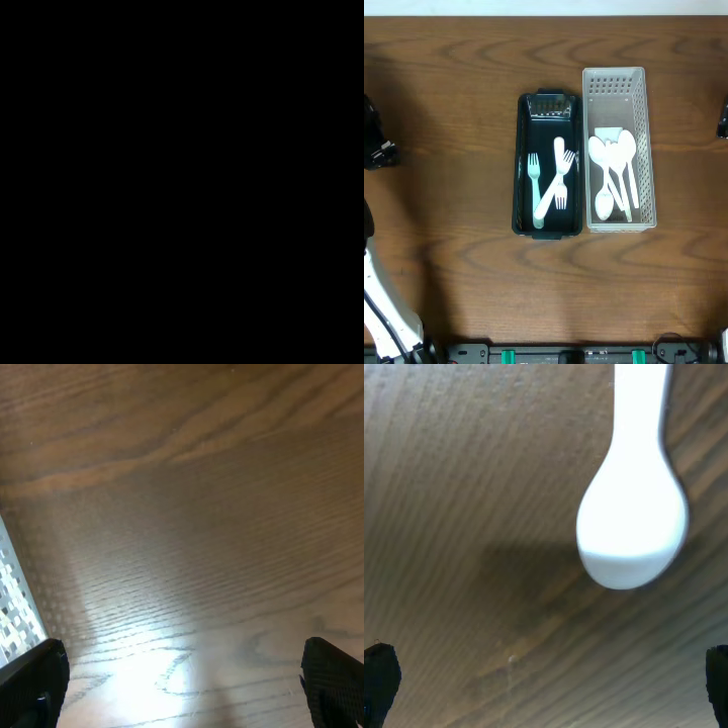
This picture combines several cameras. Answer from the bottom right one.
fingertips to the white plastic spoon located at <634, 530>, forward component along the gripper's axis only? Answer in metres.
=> 0.033 metres
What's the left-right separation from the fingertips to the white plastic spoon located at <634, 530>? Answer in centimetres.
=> right by 3.1 centimetres
